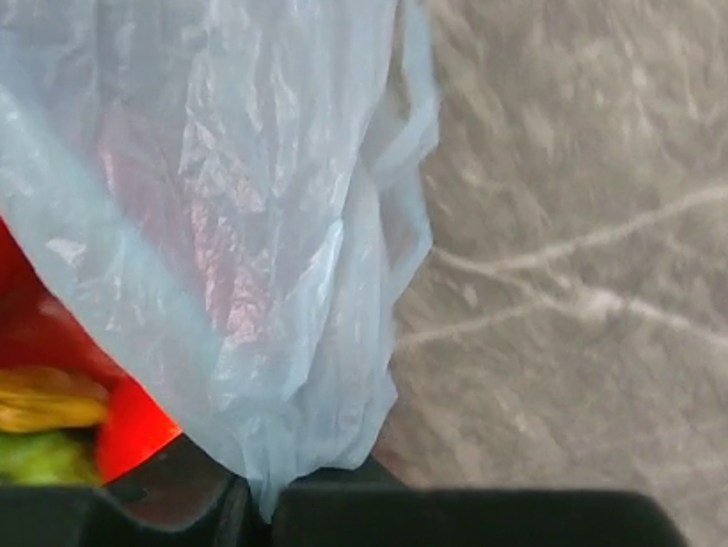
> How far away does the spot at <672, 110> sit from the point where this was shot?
12.1 inches
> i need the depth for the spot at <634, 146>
12.0 inches
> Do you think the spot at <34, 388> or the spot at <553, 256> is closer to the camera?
The spot at <34, 388>
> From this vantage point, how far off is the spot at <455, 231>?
11.7 inches
